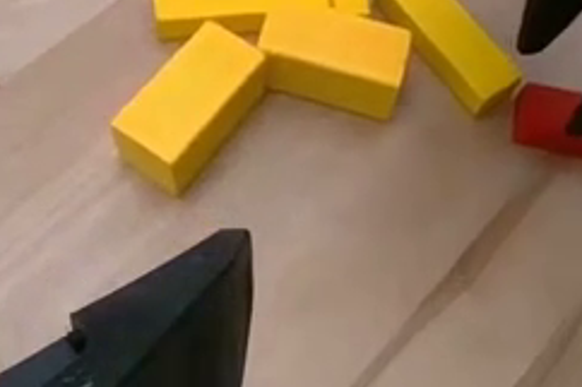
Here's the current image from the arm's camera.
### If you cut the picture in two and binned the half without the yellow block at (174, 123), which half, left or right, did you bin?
right

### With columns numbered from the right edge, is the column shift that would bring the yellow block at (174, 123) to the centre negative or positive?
negative

